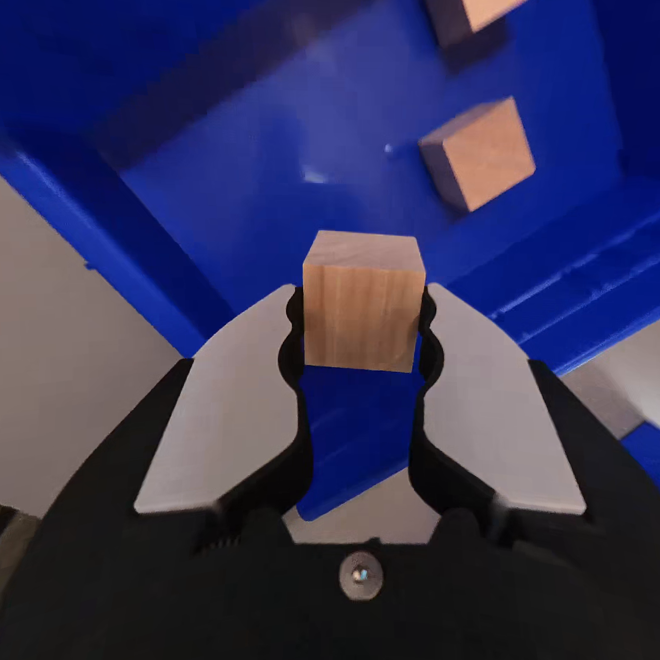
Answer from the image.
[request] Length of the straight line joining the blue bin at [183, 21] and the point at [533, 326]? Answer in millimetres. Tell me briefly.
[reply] 208 mm
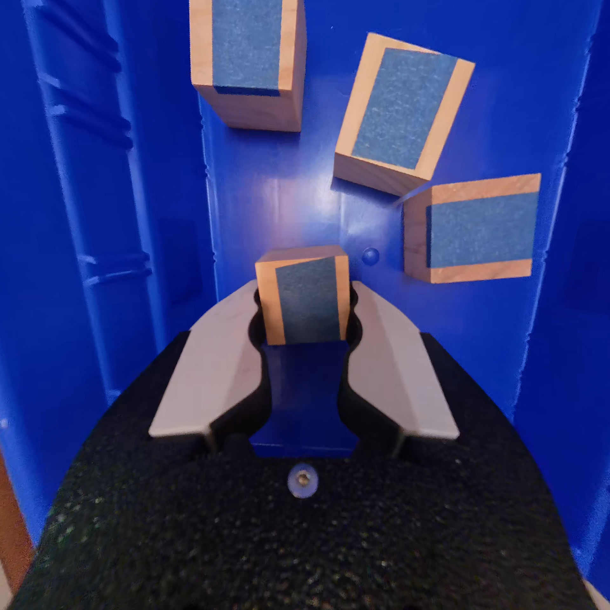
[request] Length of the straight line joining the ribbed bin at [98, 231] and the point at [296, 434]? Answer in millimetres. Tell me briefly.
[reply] 159 mm
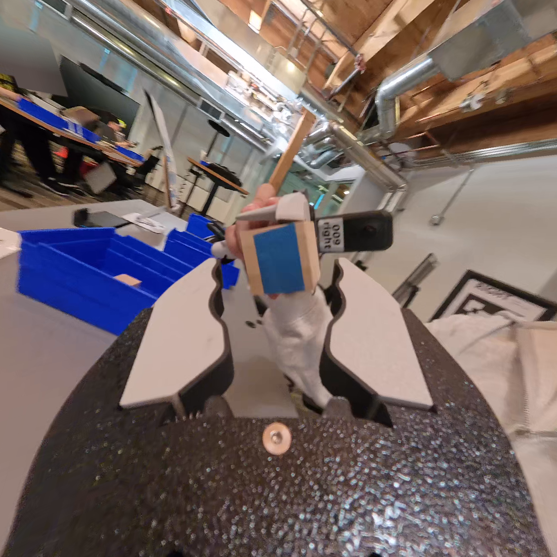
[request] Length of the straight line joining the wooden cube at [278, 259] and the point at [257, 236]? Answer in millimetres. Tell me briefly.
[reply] 18 mm
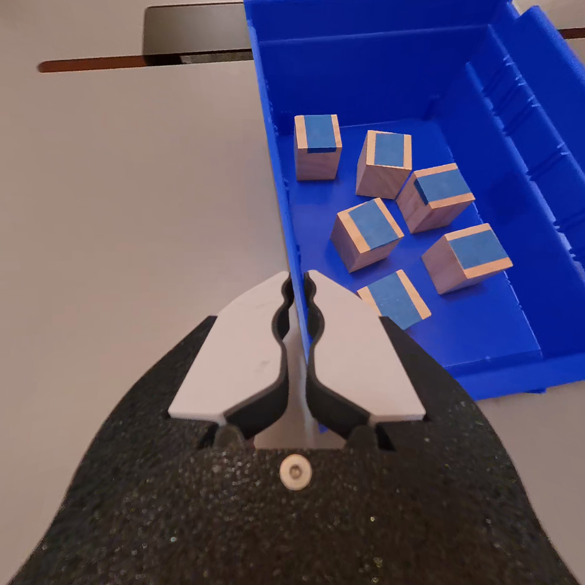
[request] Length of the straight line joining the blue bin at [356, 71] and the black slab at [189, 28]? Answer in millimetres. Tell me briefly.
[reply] 251 mm
